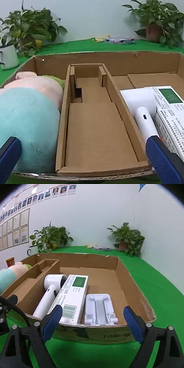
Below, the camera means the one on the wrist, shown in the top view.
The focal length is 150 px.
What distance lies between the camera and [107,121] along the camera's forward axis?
0.18 metres

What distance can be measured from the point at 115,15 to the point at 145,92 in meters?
1.04

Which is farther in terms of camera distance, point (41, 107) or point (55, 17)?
point (55, 17)

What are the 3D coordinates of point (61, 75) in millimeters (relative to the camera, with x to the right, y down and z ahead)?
(-87, -48, 428)

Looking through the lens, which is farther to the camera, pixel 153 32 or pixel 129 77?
pixel 153 32

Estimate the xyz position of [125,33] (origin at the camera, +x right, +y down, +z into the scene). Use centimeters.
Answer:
(28.0, -47.8, 114.6)

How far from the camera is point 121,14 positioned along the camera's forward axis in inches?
42.03

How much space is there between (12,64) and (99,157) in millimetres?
638

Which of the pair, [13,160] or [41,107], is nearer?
[13,160]

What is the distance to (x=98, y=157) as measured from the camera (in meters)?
0.14

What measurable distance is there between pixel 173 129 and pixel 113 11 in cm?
111.4

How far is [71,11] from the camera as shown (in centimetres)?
103.9

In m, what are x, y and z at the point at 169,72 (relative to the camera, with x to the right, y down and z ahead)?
(0.248, -0.062, 0.431)

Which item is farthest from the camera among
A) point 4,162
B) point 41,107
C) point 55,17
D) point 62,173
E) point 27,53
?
point 55,17

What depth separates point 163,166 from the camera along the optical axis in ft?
0.26

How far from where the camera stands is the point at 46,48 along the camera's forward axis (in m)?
0.96

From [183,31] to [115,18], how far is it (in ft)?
1.75

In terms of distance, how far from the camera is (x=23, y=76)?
232 millimetres

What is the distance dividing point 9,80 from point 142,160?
232 mm

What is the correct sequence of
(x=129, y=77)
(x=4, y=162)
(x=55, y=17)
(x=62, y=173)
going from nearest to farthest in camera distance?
(x=4, y=162) → (x=62, y=173) → (x=129, y=77) → (x=55, y=17)

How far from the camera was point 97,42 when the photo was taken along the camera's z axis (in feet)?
3.28

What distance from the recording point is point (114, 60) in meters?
0.41

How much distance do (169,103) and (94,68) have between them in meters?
0.18
